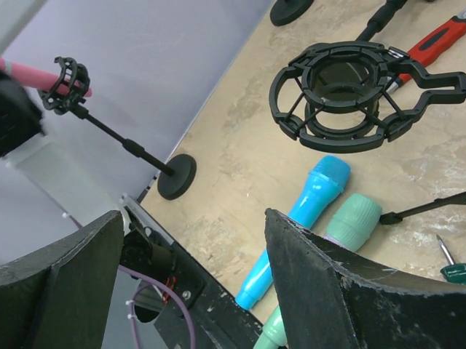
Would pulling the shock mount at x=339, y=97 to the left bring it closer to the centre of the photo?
Yes.
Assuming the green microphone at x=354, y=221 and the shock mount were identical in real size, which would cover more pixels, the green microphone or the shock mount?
The shock mount.
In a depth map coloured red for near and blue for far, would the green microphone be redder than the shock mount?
No.
